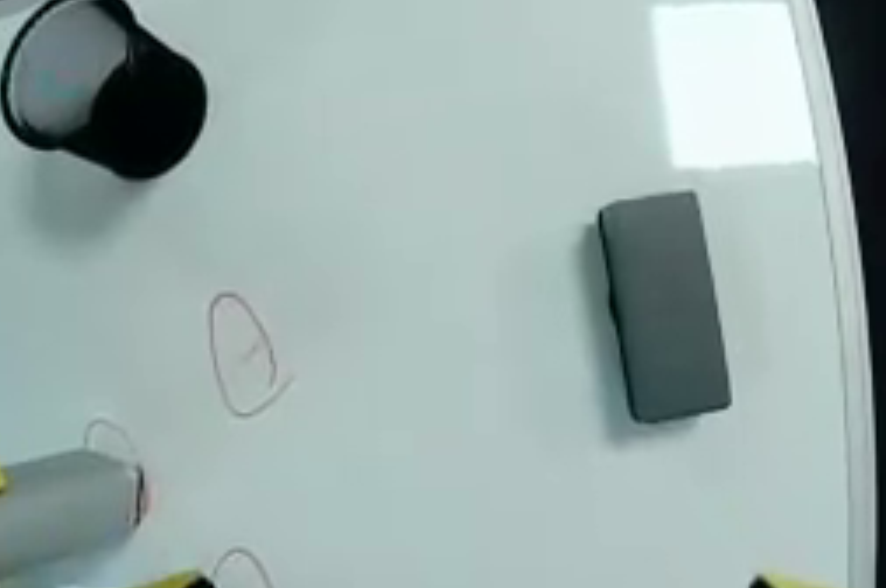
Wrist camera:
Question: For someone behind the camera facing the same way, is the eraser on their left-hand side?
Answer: no

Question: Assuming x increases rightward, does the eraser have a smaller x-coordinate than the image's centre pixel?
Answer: no

